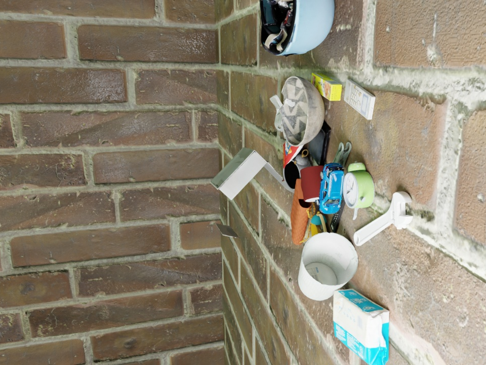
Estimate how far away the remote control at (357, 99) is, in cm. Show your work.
Edge pixels: (346, 79), (371, 119)
Physical span parallel to the image plane ≈ 10.3 cm
Span in the image = √((371 − 346)² + (119 − 79)²) = 47 px
Focal length ≈ 460 px
Distance from the camera = focal length × physical span ÷ span in the image = 460 × 10.3 ÷ 47 = 100.8 cm
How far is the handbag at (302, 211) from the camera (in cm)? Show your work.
Edge pixels: (301, 179), (293, 243)
Physical span parallel to the image plane ≈ 18.6 cm
Span in the image = √((301 − 293)² + (243 − 179)²) = 64 px
Distance from the camera = focal length × physical span ÷ span in the image = 460 × 18.6 ÷ 64 = 133.7 cm
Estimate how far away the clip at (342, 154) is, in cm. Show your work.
Edge pixels: (349, 141), (340, 165)
Physical span parallel to the image plane ≈ 6.0 cm
Span in the image = √((349 − 340)² + (165 − 141)²) = 26 px
Distance from the camera = focal length × physical span ÷ span in the image = 460 × 6.0 ÷ 26 = 106.2 cm
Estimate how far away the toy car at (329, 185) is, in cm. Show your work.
Edge pixels: (333, 162), (329, 214)
Physical span parallel to the image plane ≈ 11.6 cm
Span in the image = √((333 − 329)² + (214 − 162)²) = 52 px
Distance from the camera = focal length × physical span ÷ span in the image = 460 × 11.6 ÷ 52 = 102.6 cm
